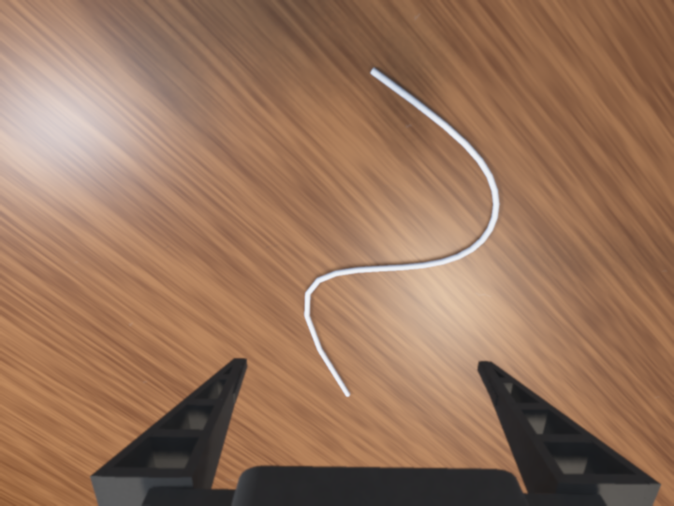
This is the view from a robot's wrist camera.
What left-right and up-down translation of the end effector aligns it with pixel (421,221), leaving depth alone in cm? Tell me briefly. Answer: Just 4.1 cm right and 2.7 cm up.
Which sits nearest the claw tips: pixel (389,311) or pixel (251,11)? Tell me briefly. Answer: My pick is pixel (389,311).
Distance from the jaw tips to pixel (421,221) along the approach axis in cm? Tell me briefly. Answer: 10.7 cm ahead.
